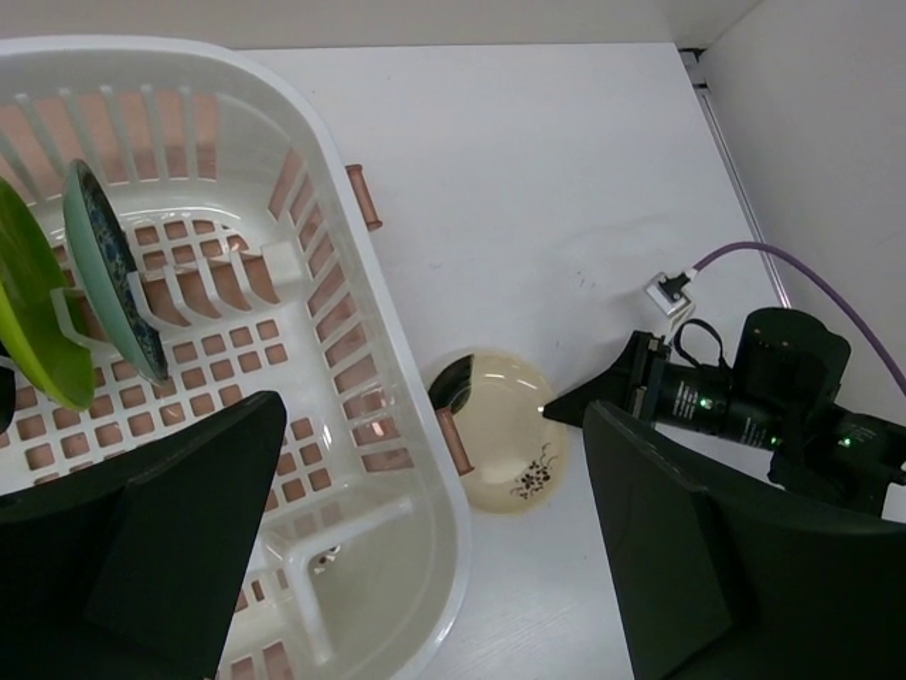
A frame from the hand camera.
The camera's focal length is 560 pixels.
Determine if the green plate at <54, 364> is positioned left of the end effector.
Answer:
yes
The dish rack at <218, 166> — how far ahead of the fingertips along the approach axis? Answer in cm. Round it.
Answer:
30
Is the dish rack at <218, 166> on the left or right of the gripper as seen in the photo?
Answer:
left
